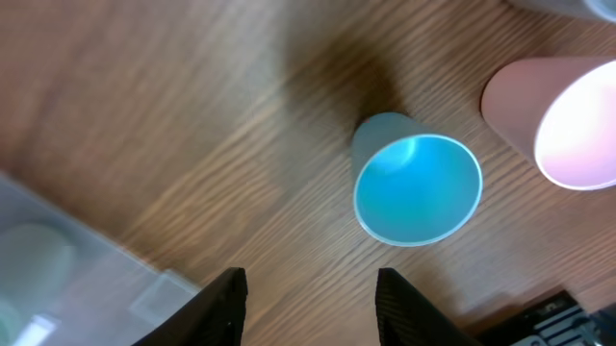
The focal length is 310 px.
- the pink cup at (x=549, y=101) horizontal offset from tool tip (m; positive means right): 0.131
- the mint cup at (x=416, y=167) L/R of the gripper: right
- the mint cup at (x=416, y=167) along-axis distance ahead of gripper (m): 0.160
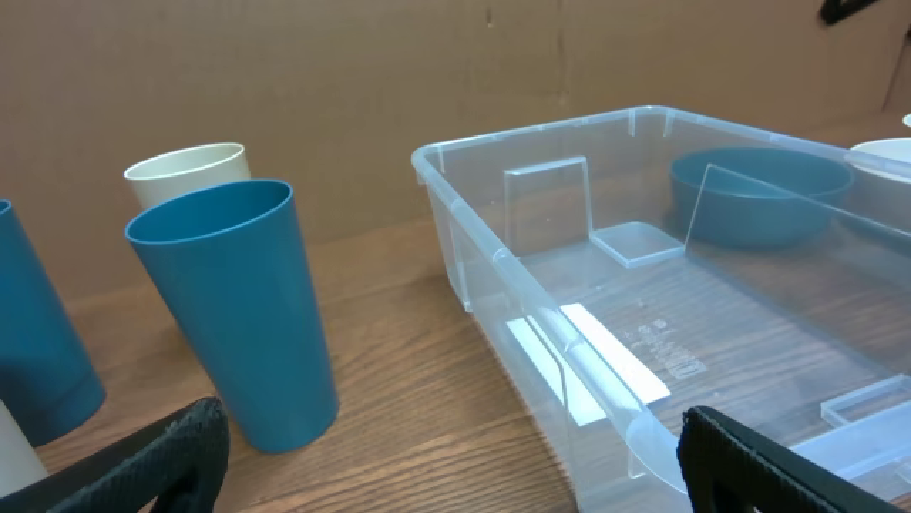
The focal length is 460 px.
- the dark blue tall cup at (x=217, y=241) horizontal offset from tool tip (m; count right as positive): -0.119
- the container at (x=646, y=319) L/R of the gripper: right
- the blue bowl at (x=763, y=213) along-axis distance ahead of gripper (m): 0.275
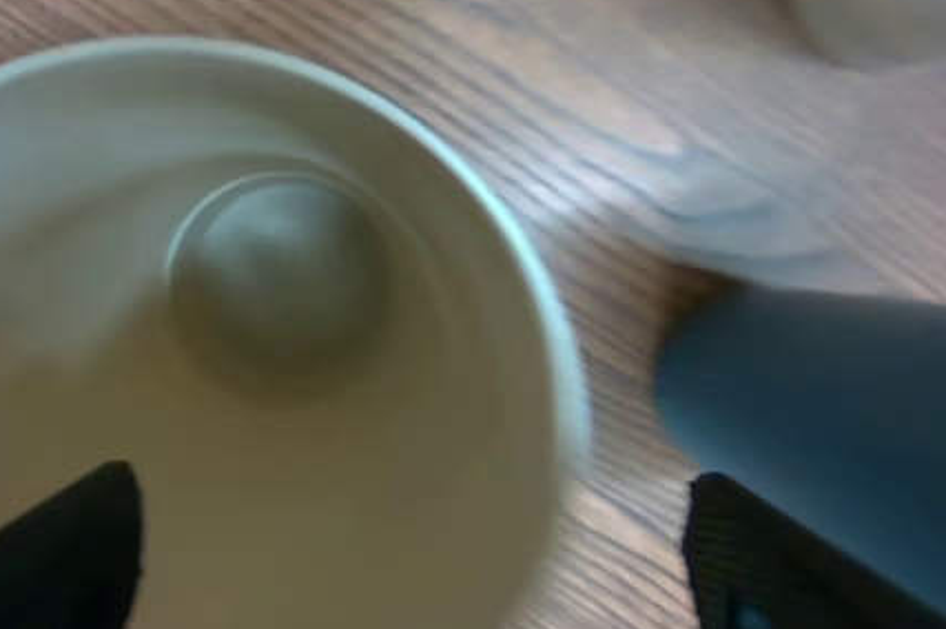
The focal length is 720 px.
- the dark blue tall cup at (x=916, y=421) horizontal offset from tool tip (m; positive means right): 0.093
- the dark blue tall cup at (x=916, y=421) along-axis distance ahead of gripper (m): 0.034
